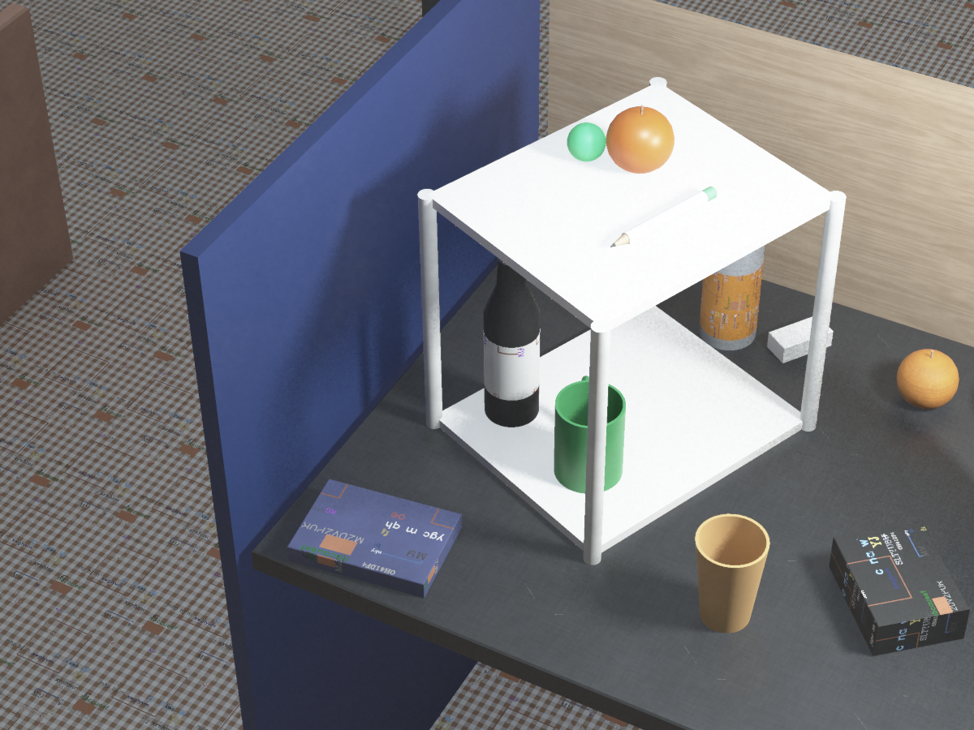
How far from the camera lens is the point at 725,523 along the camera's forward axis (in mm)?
2072

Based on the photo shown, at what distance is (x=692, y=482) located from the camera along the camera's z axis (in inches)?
88.07

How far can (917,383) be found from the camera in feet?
7.54

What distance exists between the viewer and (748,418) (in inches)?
90.92

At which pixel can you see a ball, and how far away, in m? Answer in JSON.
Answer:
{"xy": [586, 142], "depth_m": 2.128}

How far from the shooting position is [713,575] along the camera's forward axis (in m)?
2.04

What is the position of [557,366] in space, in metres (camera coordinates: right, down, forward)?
(0.079, 0.001, 2.377)

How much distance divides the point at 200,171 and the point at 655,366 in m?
1.68

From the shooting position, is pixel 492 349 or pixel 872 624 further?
pixel 492 349

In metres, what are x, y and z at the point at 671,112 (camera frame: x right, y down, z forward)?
(0.194, -0.265, 2.220)

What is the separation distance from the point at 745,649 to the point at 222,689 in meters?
1.08

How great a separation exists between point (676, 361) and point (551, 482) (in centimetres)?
24.1

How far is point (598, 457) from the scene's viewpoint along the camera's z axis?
206.3cm

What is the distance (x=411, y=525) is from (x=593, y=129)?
44.6 centimetres

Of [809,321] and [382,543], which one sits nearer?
[382,543]

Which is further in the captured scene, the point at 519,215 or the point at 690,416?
the point at 690,416

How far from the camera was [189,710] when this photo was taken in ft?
9.56

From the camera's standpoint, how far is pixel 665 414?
2.32 m
